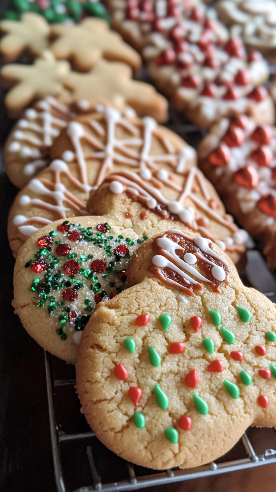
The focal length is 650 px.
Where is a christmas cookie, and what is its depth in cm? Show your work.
Location: (34, 139)
Edge pixels: (10, 179), (58, 100)
Span in the image = √((58 - 10)² + (179 - 100)²) = 92 px
Physical span ≈ 5.2 cm
Depth = focal length × physical span / span in the image = 650 × 5.2 / 92 = 36.7 cm
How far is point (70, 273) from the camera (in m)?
0.294
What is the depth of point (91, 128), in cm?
35.5
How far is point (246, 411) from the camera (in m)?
0.277
